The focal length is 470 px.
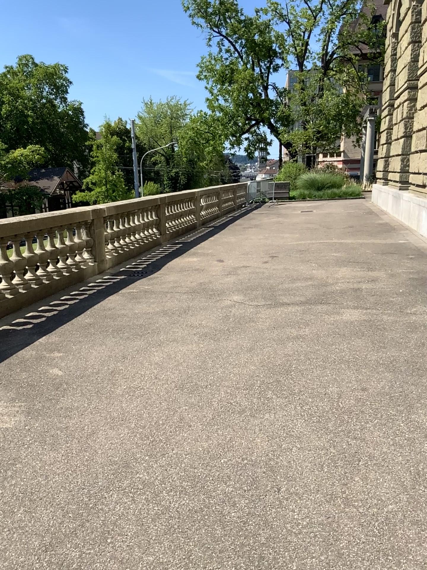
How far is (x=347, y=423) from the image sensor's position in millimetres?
2793

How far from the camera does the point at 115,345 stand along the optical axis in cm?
431

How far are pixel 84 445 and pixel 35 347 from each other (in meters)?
2.01

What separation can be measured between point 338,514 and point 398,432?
0.80 meters

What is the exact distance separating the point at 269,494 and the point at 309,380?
1288 mm

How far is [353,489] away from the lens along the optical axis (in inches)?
87.4

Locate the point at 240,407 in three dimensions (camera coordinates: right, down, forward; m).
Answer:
(0.18, 0.83, 3.05)

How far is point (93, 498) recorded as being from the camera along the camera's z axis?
225 cm

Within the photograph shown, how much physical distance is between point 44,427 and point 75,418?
190 mm

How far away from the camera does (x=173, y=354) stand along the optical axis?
13.1 ft

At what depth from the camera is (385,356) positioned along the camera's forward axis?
3.75 m

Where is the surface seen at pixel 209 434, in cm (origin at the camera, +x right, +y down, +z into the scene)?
(-2, 90, 275)

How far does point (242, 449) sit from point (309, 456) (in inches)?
14.0

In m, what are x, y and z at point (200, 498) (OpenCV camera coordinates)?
(-0.06, 1.03, 2.21)

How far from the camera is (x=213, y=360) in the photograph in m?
3.83

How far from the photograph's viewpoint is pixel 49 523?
2.10m

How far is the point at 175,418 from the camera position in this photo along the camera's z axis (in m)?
2.94
